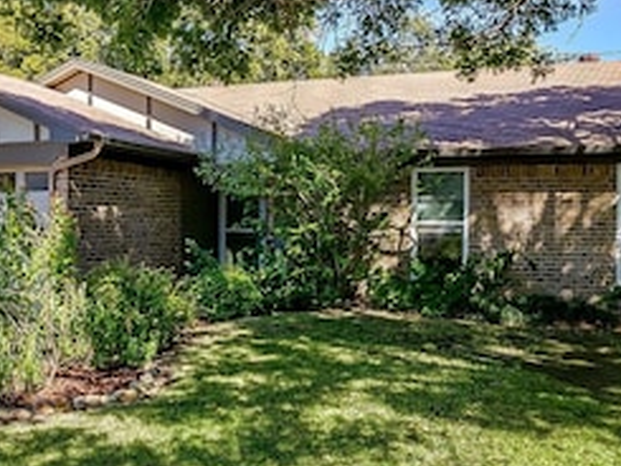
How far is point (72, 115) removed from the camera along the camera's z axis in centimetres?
1222

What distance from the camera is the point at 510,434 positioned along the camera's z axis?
583 cm

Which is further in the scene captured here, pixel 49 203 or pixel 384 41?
pixel 49 203

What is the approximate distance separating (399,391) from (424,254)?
6.15 m

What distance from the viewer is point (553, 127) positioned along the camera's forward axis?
1258 centimetres

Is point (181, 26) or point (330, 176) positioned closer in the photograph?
point (181, 26)

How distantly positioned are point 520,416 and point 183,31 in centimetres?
499

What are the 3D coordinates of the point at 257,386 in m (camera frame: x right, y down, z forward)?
(-0.51, 1.39, 6.97)

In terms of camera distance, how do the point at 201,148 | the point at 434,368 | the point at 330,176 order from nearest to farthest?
the point at 434,368
the point at 330,176
the point at 201,148

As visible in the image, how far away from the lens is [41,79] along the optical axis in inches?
621

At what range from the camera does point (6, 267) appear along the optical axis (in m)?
7.18

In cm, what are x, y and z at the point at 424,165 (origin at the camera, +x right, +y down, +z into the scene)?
(177, -109, 1272)

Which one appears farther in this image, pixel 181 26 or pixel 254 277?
pixel 254 277

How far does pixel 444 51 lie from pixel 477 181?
2.66 metres

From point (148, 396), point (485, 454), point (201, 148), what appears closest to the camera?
point (485, 454)

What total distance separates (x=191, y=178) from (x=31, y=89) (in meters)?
3.41

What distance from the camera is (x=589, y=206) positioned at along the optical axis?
483 inches

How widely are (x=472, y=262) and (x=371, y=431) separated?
21.8 ft

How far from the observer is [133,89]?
14.9m

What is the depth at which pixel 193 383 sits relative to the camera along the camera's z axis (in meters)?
7.03

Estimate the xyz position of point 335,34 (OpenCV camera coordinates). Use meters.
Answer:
(0.26, -2.38, 9.28)

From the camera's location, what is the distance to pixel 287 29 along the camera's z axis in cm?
863

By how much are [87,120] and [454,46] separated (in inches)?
234
